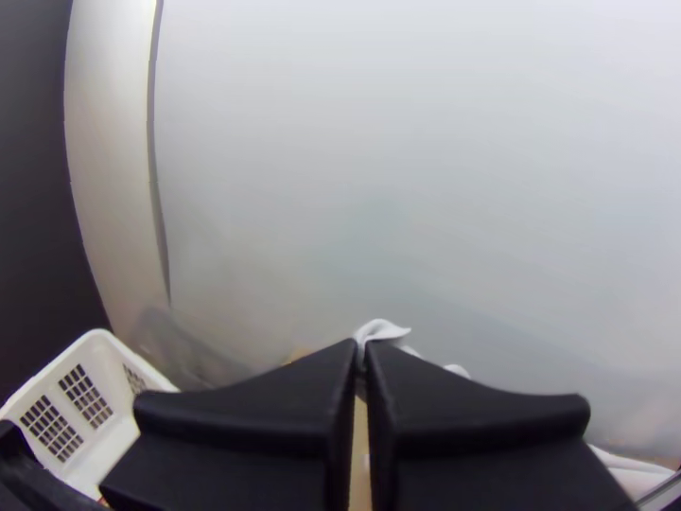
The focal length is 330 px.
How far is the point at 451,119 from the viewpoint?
370mm

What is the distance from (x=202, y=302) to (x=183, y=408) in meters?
0.777

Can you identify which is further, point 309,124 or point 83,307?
point 83,307

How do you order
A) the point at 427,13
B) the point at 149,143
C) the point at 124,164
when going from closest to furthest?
the point at 427,13, the point at 149,143, the point at 124,164

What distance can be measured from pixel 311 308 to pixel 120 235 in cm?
65.7

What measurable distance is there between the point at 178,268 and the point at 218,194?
10.67 inches

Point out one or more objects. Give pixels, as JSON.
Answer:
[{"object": "t-shirt", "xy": [380, 331]}]

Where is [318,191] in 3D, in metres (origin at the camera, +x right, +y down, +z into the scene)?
(-0.034, -0.097, 0.489)

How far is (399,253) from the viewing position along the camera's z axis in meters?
0.479

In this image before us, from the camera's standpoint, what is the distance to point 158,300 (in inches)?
33.53

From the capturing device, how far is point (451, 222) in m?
0.428

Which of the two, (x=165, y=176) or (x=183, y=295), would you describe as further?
(x=183, y=295)

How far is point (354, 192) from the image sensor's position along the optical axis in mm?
466

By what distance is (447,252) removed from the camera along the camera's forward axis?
1.470 feet

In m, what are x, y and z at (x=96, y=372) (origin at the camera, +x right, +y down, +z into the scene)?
(-0.573, 0.266, 0.568)

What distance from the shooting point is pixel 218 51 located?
1.461ft

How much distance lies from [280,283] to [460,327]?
331 mm

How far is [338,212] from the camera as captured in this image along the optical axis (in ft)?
1.612
